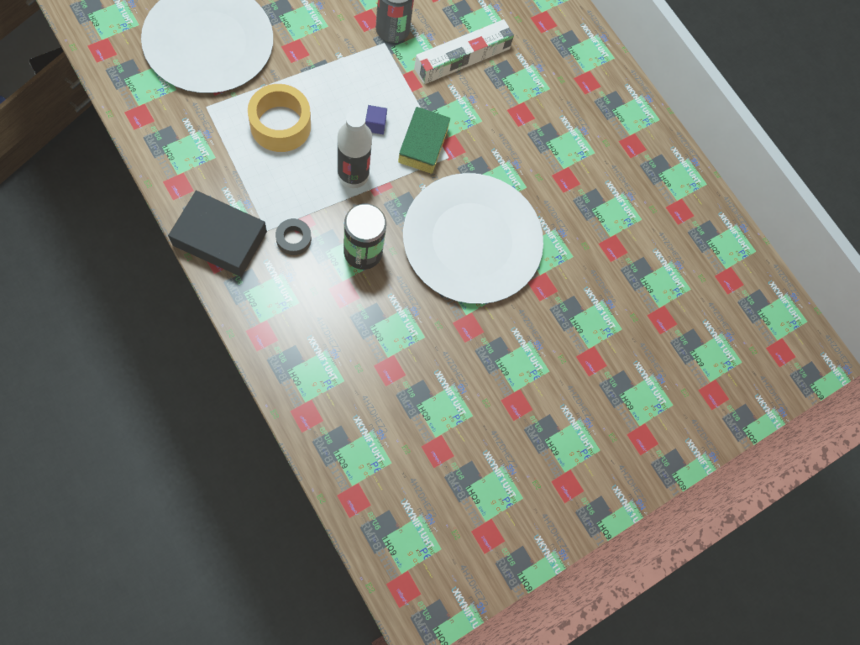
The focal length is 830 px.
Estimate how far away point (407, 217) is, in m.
1.407
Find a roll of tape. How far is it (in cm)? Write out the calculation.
Pixel: (274, 100)
Endpoints: (276, 84), (283, 151)
Size in pixels = sqrt((283 - 276)**2 + (151 - 84)**2) = 67 px
True size ~ 11.6 cm
Depth = focal length * true size / size in pixels = 830 * 11.6 / 67 = 143.7 cm
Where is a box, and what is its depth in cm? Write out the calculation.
Pixel: (217, 233)
Endpoints: (180, 216), (255, 250)
Size in pixels = sqrt((255 - 180)**2 + (250 - 216)**2) = 82 px
True size ~ 13.3 cm
Depth = focal length * true size / size in pixels = 830 * 13.3 / 82 = 134.6 cm
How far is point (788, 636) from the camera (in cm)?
219.4
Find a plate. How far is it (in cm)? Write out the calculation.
Pixel: (207, 42)
Endpoints: (142, 46), (271, 46)
Size in pixels = 271 - 142 = 129 px
True size ~ 22.5 cm
Depth = focal length * true size / size in pixels = 830 * 22.5 / 129 = 144.8 cm
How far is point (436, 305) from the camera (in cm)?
138.1
